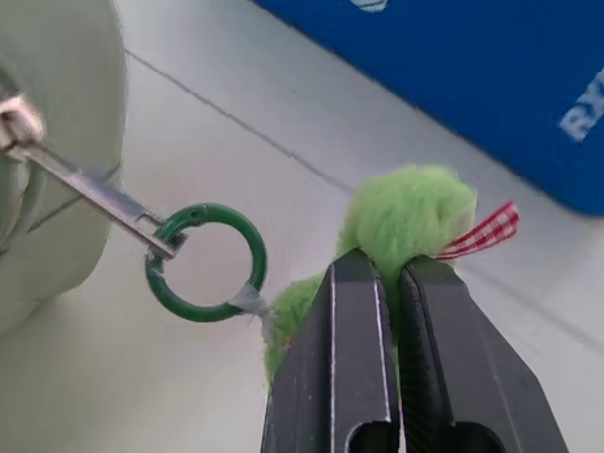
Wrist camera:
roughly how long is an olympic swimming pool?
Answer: an olympic swimming pool is 50 metres long.
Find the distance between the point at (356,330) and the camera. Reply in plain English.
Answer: The point at (356,330) appears at a camera distance of 67 millimetres.
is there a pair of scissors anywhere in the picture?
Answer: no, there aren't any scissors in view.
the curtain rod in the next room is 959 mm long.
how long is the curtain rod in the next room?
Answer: the curtain rod is 959 mm long.
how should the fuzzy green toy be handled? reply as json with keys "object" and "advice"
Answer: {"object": "fuzzy green toy", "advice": "hold its soft body gently and don't yank on the ring or the ribbon"}
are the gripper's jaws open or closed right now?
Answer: closed on the green plush
